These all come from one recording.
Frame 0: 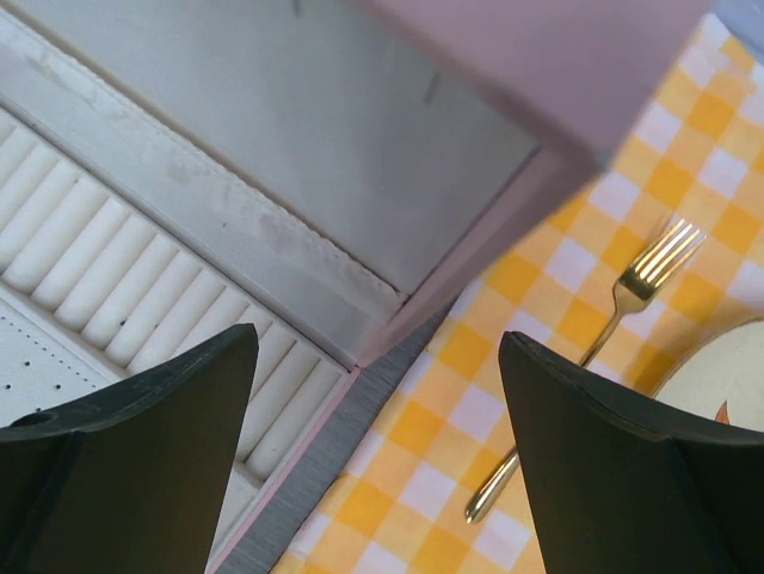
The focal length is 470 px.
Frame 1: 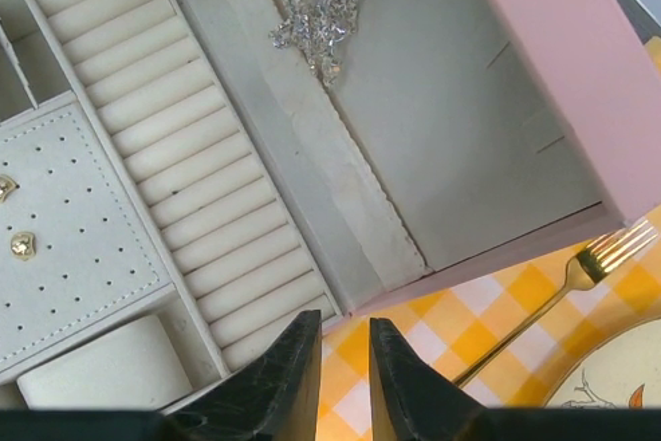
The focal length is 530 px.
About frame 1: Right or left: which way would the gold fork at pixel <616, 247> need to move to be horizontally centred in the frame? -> Left.
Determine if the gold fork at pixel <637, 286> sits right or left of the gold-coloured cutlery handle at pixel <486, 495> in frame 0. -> Right.
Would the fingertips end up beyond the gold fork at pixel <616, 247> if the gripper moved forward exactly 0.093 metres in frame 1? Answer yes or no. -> No.
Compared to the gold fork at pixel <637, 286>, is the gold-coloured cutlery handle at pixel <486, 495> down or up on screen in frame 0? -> Down.
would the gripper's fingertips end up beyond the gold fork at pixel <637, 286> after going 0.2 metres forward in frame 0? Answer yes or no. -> Yes.
